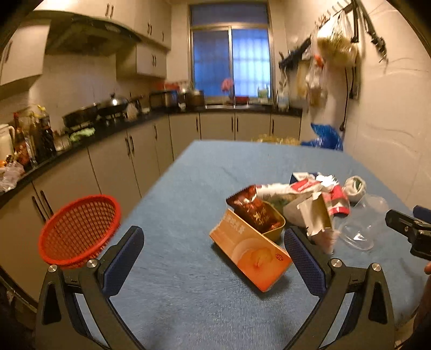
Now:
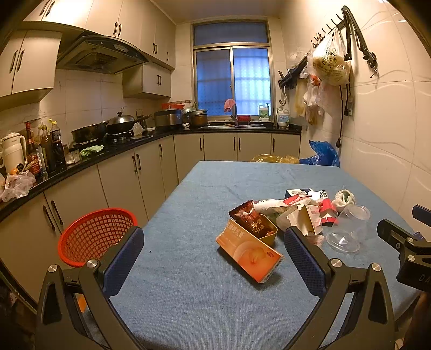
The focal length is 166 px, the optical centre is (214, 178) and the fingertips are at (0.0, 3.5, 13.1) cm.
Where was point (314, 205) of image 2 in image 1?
[326, 192]
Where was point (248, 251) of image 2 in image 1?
[250, 251]
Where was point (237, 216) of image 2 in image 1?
[237, 205]
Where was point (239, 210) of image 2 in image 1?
[239, 196]
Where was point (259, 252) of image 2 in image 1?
[264, 254]
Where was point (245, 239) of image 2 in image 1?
[246, 236]
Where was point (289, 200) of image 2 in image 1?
[298, 185]
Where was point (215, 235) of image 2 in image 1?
[209, 228]
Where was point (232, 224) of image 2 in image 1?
[230, 216]
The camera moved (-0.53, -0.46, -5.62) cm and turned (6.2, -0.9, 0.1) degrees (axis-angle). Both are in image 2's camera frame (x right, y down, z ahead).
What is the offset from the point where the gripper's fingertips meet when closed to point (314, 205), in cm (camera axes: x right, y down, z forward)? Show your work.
Same point in image 1: (326, 192)
Lens distortion: too large to triangulate
Estimated depth ≈ 29.7 cm
Right of the camera ≈ 21.0 cm
Down from the camera ≈ 5.5 cm
Offset = (right, down, depth) − fingertips = (21.0, 5.5, 29.7) − (0.0, 3.5, 13.1) = (21.0, 2.0, 16.6) cm
Would the fingertips close on that exact spot? no
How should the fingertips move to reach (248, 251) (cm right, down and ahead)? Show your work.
Same point in image 1: (250, 251)
Lens distortion: small
Without the rotation = (250, 251) rotated by (-6.2, 0.9, -0.1) degrees = (255, 274)
Shift in y = 274 − 251 = 23 px
Pixels from centre = 274 − 178 = 96 px
Depth = (focal length × move down − pixels from centre × move ahead) ÷ shift = (166 × (-0.46) − 96 × (-5.62)) ÷ 23 = (-76.36 − (-539.52)) ÷ 23 = 463.16 ÷ 23 = 20.1 cm
Right of the camera ≈ 4.5 cm
Down from the camera ≈ 9.6 cm
Offset = (right, down, depth) − fingertips = (4.5, 9.6, 20.1) − (0.0, 3.5, 13.1) = (4.5, 6.1, 7.0) cm
Would the fingertips close on that exact spot? no
